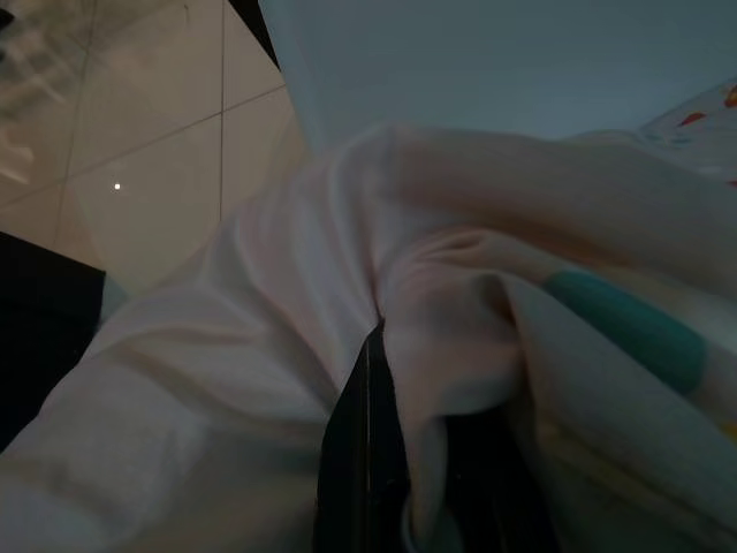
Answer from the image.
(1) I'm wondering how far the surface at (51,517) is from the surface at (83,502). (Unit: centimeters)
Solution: 0.5
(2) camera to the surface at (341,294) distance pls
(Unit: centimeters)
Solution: 11.0
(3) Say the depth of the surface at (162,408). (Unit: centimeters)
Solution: 10.4
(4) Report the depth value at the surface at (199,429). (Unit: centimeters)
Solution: 10.1
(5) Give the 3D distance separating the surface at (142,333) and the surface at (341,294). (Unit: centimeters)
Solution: 5.9
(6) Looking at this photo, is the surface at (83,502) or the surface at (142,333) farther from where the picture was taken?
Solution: surface at (142,333)
